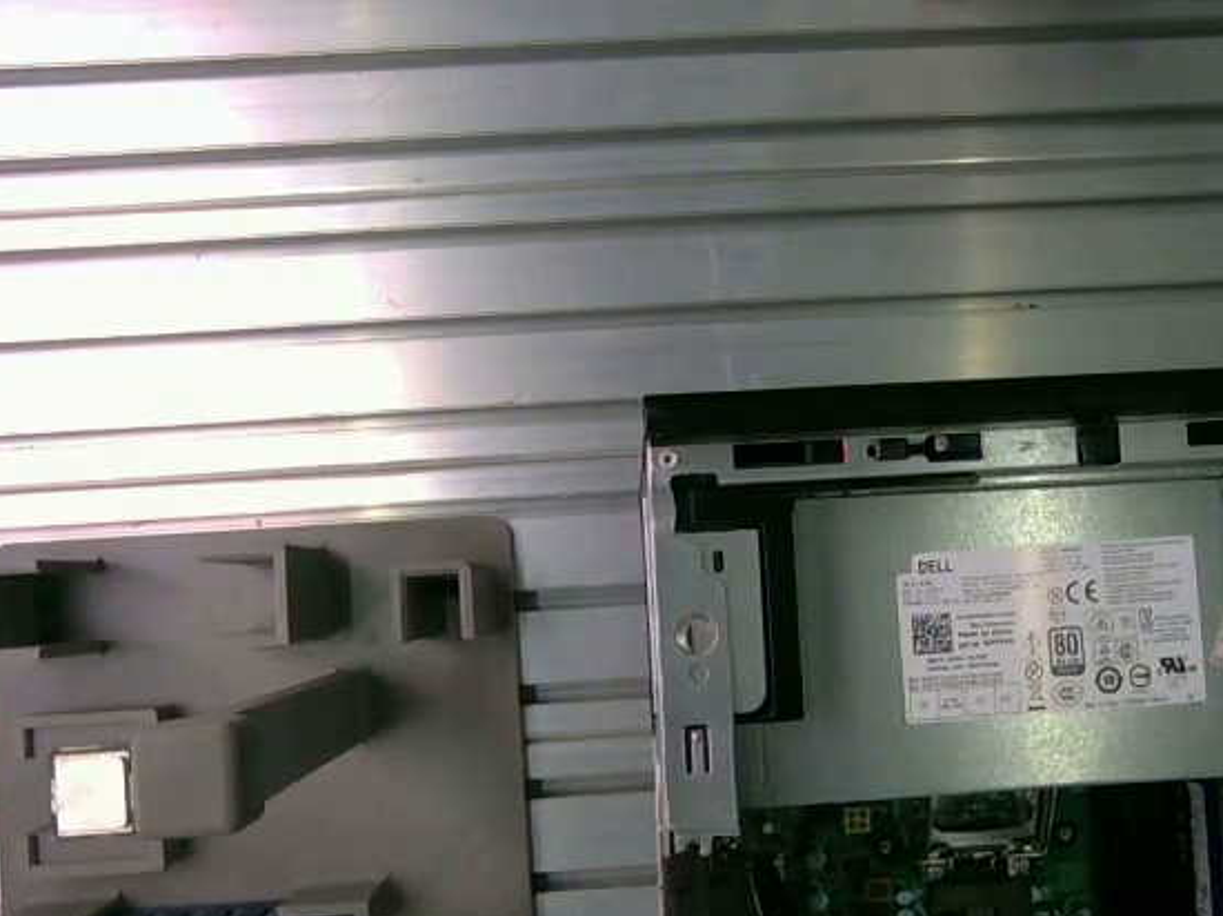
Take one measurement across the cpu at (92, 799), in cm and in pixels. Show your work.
True size ≈ 3.5 cm
Edges: (92, 750), (92, 837)
Apparent size = 837 − 750 = 87 px
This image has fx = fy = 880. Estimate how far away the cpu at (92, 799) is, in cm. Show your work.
Distance = focal length × true size ÷ apparent size = 880 × 3.5 ÷ 87 = 35.4 cm
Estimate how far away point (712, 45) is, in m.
0.388
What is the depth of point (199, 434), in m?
0.377
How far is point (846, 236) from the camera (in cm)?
38.7
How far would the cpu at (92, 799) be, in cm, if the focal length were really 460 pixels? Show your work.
Distance = focal length × true size ÷ apparent size = 460 × 3.5 ÷ 87 = 18.5 cm
